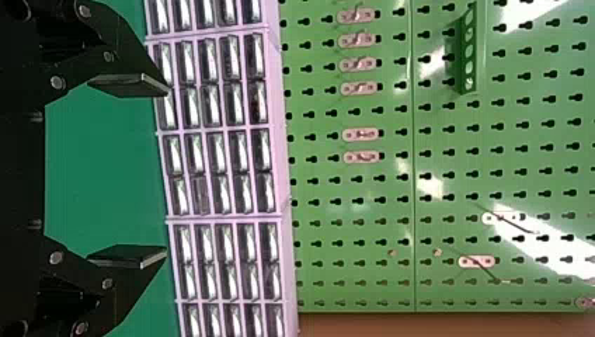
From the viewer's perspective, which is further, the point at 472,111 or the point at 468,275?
the point at 468,275

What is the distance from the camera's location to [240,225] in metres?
0.561

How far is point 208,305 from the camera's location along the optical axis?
0.584 meters

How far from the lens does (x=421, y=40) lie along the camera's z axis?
629 millimetres

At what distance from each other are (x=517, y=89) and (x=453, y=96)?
0.126 m

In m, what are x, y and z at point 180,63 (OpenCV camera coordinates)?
(-0.211, -0.191, 0.537)

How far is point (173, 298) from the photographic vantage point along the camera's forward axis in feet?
1.920

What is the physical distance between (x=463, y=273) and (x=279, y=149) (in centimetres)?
49.9

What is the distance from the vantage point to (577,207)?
2.087ft

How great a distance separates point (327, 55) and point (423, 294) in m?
0.581

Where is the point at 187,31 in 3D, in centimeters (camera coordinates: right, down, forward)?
(-19.7, -24.6, 53.1)

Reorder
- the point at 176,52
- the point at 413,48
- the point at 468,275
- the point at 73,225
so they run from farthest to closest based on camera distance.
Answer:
the point at 468,275 > the point at 413,48 > the point at 176,52 > the point at 73,225

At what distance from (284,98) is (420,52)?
30.3 centimetres

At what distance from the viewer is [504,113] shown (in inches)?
24.76

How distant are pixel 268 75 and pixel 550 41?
1.874 feet

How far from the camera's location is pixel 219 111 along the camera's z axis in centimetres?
53.8

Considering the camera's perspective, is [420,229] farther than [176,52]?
Yes

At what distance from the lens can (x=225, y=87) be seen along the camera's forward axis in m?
0.529

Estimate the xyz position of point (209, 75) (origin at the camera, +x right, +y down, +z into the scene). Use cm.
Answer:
(-15.7, -16.9, 53.3)

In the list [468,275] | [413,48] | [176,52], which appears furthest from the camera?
[468,275]

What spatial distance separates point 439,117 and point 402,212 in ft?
0.730

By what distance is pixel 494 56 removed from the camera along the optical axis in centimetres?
61.7
